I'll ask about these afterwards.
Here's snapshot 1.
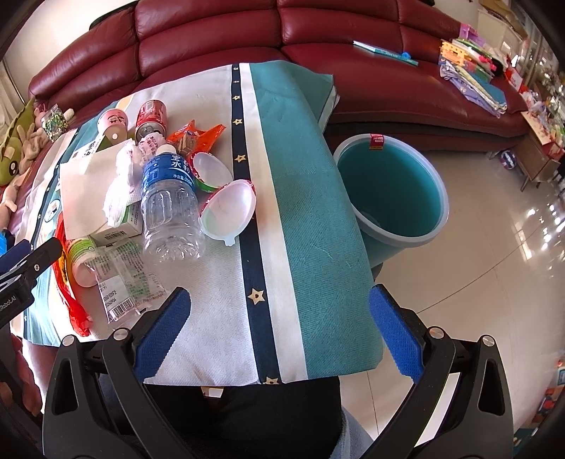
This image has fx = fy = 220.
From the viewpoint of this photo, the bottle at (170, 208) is 18.1 cm away.
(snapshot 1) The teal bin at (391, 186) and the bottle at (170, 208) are 46.4 cm apart.
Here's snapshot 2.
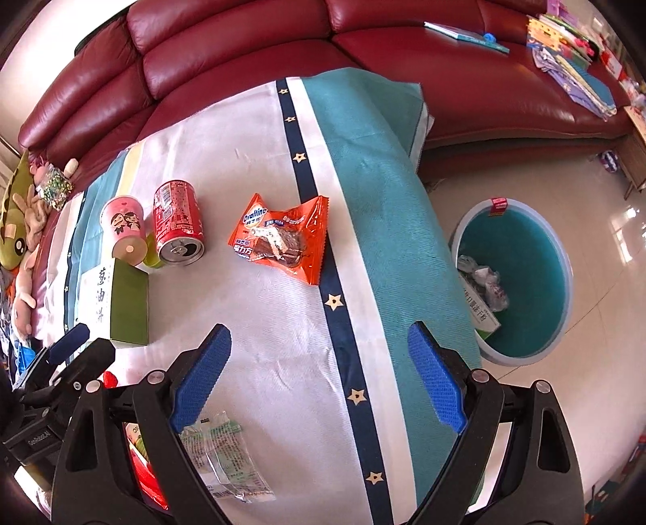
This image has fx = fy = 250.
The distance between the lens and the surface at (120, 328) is 20.1 cm.
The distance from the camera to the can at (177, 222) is 22.8 cm.
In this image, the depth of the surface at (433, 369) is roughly 8.3 cm.
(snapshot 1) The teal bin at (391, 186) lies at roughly 45.7 cm from the camera.
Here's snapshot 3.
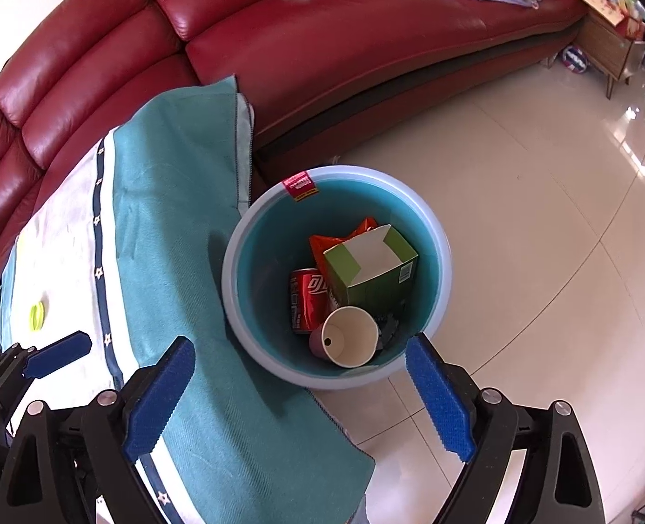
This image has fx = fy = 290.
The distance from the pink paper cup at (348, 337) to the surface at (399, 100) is 58.2 cm.
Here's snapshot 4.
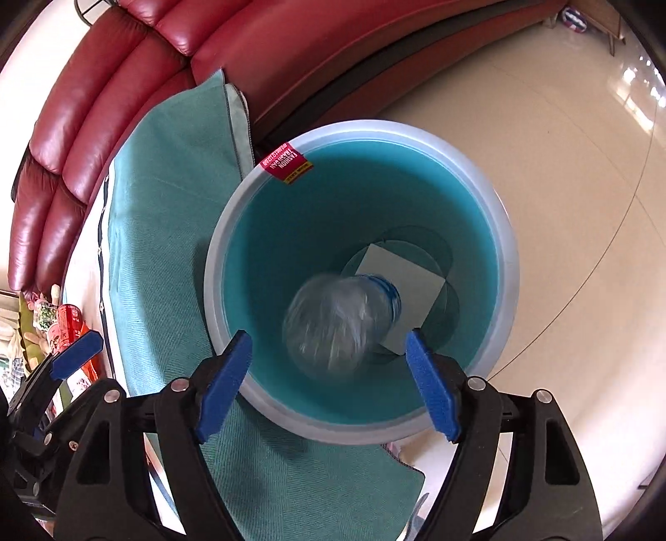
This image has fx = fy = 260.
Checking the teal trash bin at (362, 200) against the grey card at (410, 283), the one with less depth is the teal trash bin.
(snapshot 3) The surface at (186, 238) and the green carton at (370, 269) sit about 20.6 cm from each other.
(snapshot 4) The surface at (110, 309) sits 19.9 cm from the camera.
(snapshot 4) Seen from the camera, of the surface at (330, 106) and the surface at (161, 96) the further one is the surface at (161, 96).
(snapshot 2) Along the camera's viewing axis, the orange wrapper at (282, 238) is 22.0 cm out.
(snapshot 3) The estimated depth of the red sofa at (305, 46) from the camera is 45.8 cm.
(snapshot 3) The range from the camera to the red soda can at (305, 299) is 41.3 cm.
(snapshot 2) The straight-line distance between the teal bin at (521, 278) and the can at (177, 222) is 54.7 cm.
